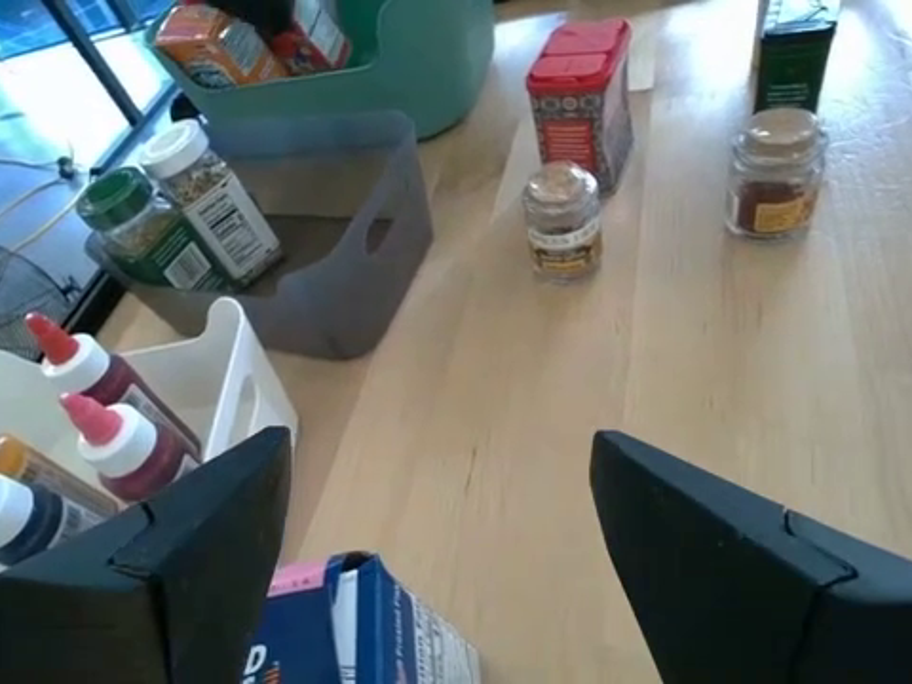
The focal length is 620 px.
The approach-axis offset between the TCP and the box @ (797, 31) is 23.3 cm.
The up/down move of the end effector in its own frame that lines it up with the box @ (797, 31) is 9.9 cm up.
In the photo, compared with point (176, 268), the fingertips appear lower.
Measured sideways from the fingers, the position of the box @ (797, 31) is 19.0 cm to the right.
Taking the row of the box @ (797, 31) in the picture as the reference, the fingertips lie below it.
